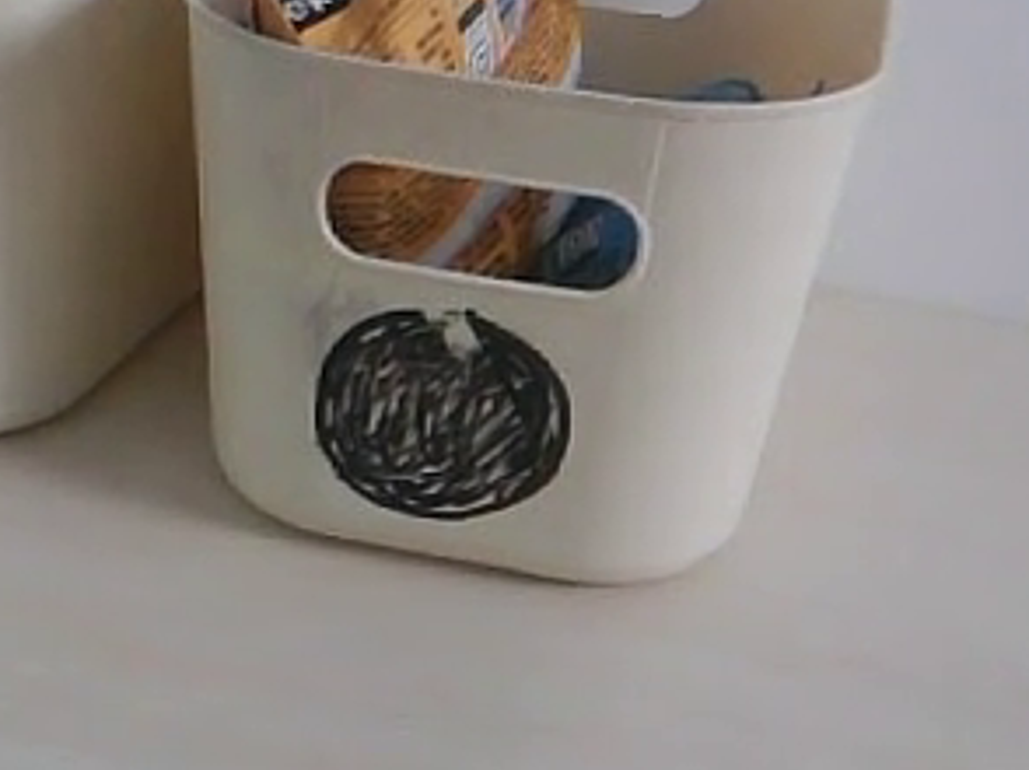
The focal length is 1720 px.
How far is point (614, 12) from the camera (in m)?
0.616
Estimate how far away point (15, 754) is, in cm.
40.7
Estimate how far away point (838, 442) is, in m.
0.557
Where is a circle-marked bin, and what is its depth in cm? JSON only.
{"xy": [474, 418], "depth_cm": 45.0}
